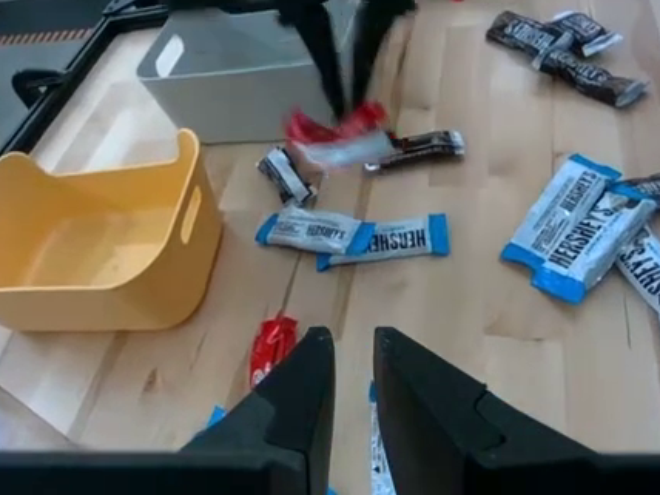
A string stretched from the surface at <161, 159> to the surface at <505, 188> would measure 12.5 inches.
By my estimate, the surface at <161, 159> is 19.1 inches from the camera.
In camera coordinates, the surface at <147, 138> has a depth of 20.2 inches.
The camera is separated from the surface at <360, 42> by 10.7 inches.
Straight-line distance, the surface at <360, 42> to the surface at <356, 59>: 0.4 inches.
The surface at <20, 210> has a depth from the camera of 16.5 inches.
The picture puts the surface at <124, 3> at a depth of 27.0 inches.
